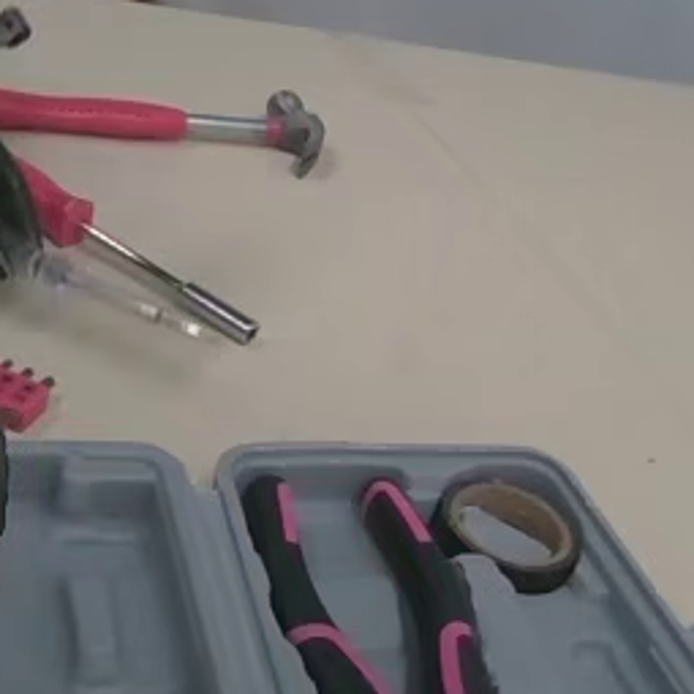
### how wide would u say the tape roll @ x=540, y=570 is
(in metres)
0.042 m

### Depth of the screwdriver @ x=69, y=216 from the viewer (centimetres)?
40.7 cm

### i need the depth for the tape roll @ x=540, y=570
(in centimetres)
30.5 cm

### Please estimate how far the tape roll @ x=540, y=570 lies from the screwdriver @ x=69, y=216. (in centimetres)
21.9 cm

